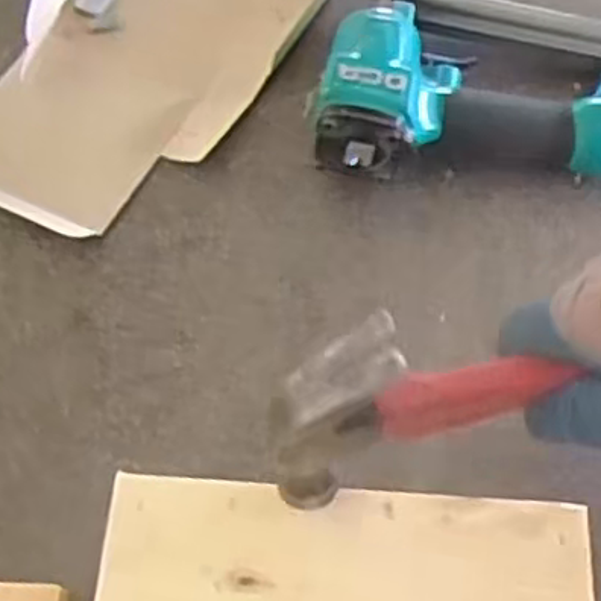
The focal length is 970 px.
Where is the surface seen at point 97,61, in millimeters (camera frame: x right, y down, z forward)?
(-129, -153, 618)

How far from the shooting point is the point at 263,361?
20.94 inches

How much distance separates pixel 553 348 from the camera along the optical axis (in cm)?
41.7

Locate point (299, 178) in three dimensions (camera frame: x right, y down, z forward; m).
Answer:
(0.000, -0.075, 0.590)

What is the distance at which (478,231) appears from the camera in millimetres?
569

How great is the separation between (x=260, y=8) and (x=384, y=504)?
0.360 meters

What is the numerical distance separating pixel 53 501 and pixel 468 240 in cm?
27.0

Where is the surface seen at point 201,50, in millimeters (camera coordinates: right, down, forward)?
(-65, -164, 632)

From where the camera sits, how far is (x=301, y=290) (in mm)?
552

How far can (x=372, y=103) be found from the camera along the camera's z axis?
1.778ft

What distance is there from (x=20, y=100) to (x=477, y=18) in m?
0.292

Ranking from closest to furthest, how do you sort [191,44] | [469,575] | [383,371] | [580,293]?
[383,371] < [580,293] < [469,575] < [191,44]

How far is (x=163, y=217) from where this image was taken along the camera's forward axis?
0.574 meters

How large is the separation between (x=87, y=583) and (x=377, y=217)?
25.6 centimetres

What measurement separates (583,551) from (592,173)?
0.769 feet

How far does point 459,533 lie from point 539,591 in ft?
0.148

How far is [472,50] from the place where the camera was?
622 millimetres

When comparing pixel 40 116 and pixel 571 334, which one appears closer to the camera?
pixel 571 334

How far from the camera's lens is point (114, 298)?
551mm

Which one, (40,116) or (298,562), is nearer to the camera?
(298,562)

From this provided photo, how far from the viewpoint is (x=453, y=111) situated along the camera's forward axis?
0.574 metres

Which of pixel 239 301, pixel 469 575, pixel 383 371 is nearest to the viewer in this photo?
pixel 383 371
